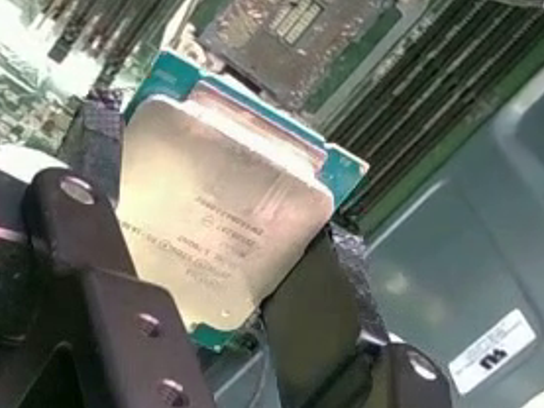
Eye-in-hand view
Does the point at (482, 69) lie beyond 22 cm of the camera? Yes
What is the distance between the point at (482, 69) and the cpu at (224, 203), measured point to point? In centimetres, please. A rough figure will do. 21
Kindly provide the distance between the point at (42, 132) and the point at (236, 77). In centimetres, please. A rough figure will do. 9
